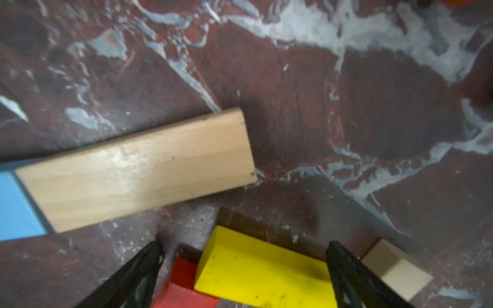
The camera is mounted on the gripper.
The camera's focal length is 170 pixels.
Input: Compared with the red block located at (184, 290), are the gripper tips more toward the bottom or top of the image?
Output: top
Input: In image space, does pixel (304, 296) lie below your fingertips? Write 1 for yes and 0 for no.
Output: 1
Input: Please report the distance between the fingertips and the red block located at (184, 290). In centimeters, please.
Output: 3.5
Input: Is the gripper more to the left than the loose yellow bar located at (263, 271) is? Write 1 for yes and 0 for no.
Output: 1
